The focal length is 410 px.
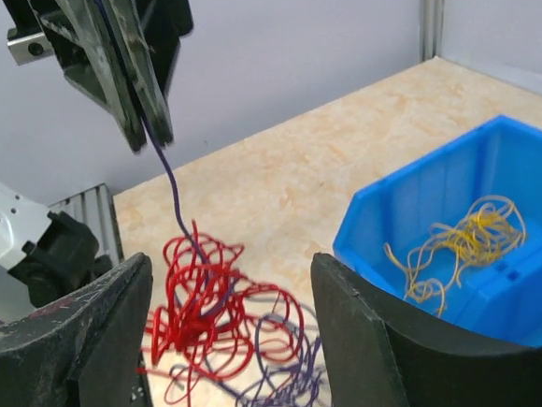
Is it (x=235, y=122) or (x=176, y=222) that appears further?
(x=235, y=122)

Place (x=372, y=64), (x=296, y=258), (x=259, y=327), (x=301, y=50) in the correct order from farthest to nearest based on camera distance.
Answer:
(x=372, y=64)
(x=301, y=50)
(x=296, y=258)
(x=259, y=327)

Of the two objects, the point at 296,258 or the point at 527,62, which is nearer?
the point at 296,258

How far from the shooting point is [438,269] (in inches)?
18.20

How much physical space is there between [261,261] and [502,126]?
0.322 metres

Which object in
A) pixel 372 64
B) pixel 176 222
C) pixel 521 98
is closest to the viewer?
pixel 176 222

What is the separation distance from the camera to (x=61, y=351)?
0.228 feet

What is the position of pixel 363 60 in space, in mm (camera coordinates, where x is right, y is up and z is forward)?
(187, 293, 842)

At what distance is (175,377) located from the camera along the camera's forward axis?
0.431 metres

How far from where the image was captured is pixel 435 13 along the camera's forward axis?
823 mm

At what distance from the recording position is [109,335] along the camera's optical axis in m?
0.096

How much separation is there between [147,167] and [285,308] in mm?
439

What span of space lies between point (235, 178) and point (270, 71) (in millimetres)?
234

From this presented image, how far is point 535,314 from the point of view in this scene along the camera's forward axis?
1.220 ft

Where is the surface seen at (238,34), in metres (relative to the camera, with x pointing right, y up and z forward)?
(-0.058, 0.298, 0.710)

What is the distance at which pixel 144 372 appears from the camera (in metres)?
0.445

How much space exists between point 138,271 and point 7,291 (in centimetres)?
58.9

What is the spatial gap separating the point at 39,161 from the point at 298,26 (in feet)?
1.728

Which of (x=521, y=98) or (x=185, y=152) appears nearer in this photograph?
(x=521, y=98)

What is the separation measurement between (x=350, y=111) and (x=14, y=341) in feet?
2.441

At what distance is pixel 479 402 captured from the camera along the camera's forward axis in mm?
54

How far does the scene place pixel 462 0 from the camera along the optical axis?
2.520 ft

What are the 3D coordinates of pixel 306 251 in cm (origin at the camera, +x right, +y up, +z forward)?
(4.5, -6.2, 53.0)
